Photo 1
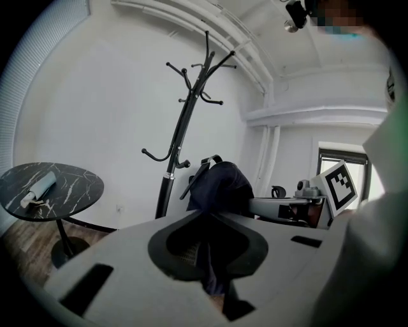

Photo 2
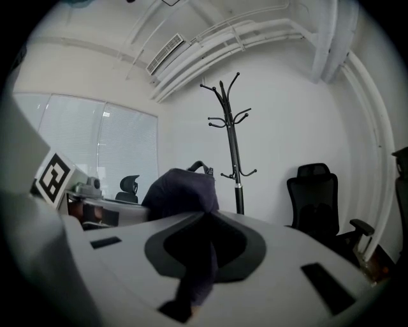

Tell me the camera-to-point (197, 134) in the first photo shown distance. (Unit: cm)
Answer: Approximately 109 cm.
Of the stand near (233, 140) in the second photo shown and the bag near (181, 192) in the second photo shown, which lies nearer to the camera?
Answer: The bag, by the look of it.
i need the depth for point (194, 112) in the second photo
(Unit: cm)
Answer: Point (194, 112) in the second photo sits about 153 cm away.
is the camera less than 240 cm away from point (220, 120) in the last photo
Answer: Yep.
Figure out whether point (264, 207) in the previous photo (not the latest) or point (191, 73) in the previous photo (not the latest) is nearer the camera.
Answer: Pretty sure it's point (264, 207) in the previous photo (not the latest).
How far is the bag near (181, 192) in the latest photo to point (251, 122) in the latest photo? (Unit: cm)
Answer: About 121 cm.
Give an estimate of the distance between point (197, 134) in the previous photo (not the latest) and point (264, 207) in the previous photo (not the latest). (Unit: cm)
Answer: Best guess: 105 cm.
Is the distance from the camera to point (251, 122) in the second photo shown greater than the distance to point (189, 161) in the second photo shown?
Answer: Nope.
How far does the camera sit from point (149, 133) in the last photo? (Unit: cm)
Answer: It's 162 cm away.
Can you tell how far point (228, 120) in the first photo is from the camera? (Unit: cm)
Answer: Its depth is about 129 cm.
